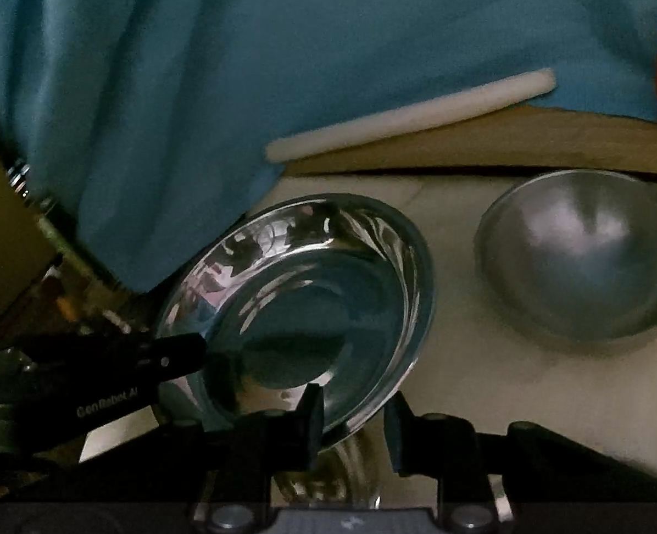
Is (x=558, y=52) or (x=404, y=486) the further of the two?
(x=558, y=52)

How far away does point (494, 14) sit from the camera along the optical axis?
9.08 inches

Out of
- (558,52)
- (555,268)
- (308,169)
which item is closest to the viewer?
(555,268)

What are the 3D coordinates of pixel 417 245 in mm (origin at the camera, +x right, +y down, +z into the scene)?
(35, -9, 163)

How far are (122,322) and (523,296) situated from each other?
281 mm

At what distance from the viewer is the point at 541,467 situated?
0.064 meters

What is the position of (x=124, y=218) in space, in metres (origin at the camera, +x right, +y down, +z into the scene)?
(-0.146, -0.037, 0.271)

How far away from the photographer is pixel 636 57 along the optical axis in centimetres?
19.0

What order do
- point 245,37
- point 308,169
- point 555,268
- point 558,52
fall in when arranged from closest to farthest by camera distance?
point 555,268 → point 558,52 → point 245,37 → point 308,169

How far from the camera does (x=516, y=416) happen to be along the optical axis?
0.168 meters

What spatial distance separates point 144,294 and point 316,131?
0.189 m

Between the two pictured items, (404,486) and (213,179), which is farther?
(213,179)

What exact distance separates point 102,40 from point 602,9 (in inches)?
11.66

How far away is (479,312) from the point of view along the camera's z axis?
213 mm

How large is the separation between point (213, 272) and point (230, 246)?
0.016 m

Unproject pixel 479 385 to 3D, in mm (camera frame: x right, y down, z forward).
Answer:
(74, 57, 187)

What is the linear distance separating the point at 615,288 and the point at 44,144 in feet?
1.035

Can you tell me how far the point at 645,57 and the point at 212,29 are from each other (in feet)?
0.956

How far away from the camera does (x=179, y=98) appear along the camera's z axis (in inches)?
9.92

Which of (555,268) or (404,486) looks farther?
(555,268)

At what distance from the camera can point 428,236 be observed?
10.40 inches

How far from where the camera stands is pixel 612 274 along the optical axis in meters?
0.169

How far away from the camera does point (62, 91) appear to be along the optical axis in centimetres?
16.7
